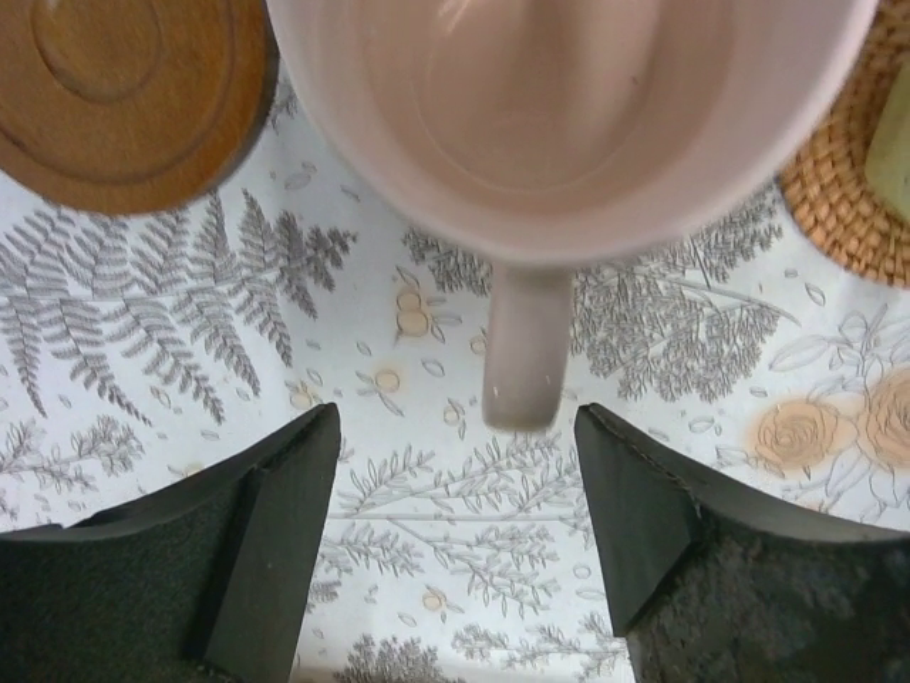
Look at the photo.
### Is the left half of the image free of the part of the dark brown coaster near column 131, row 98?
no

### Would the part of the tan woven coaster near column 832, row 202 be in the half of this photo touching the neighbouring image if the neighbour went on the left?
no

